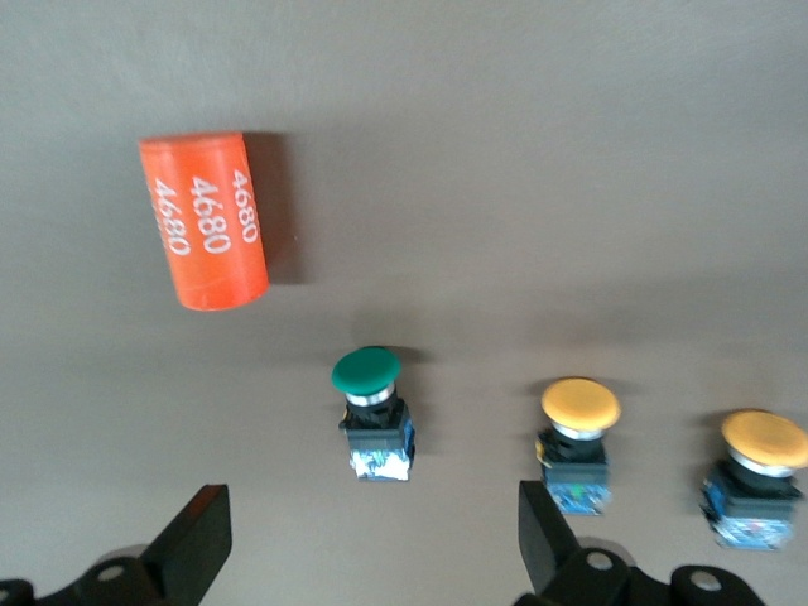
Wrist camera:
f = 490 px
Query: If the goal is to get the orange cylinder @ (197, 173) farther from the photo's vertical midline, should I tap its right or left side?
Result: right
Query: Is it false that the orange cylinder @ (197, 173) sits left of the photo's centre?
Result: no
Query: Viewed upside down, would the green-capped button @ (366, 371) look lower in the photo than the orange cylinder @ (197, 173)?
Result: no
